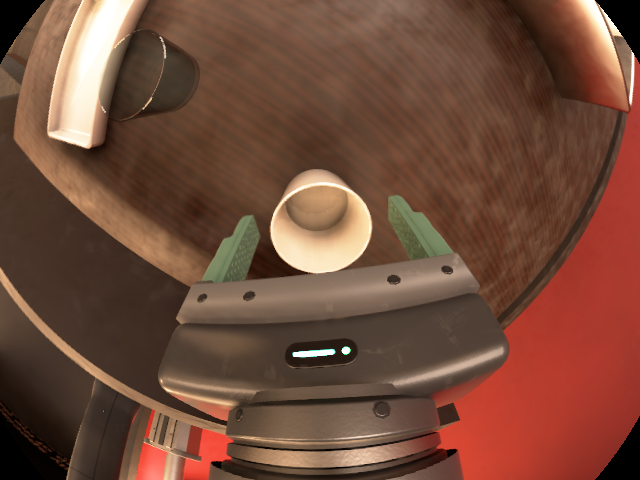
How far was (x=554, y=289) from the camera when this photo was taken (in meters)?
0.685

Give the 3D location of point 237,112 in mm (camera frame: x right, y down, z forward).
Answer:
(-82, -126, 182)

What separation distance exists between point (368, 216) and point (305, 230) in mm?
92

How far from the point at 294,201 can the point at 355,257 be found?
0.290 feet

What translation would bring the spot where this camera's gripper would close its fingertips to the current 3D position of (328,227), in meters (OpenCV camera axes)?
(0.008, 0.004, 0.080)

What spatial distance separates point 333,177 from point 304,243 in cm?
7.3

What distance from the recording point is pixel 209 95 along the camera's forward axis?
168 mm

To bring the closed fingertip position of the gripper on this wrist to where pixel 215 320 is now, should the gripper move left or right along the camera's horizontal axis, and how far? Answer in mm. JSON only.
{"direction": "left", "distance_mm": 37}

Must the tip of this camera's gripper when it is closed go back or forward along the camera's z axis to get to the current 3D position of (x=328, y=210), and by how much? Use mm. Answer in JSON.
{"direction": "forward", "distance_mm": 70}

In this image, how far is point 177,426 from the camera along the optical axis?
0.304 m

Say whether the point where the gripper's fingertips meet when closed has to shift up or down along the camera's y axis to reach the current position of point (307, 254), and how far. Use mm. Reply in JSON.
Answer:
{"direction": "down", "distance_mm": 31}

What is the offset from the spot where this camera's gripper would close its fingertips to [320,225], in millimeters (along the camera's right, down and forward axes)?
(-1, 2, 79)

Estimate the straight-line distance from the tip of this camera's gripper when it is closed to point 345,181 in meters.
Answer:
0.082

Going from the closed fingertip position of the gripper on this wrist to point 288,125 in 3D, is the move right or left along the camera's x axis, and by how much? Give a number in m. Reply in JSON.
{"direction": "left", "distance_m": 0.032}

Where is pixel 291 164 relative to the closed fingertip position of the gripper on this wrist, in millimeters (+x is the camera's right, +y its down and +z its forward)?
(-30, -59, 51)

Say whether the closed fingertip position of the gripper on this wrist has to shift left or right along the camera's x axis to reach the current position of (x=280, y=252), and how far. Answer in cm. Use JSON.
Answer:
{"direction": "left", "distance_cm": 3.4}

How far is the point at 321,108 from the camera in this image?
18.8 centimetres

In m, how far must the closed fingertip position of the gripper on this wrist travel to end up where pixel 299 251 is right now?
0.054

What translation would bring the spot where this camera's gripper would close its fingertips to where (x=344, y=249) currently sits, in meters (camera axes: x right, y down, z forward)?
(0.022, 0.027, 0.041)

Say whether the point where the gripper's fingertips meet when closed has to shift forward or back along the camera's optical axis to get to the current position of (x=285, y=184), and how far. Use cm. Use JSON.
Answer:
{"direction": "forward", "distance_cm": 6.2}
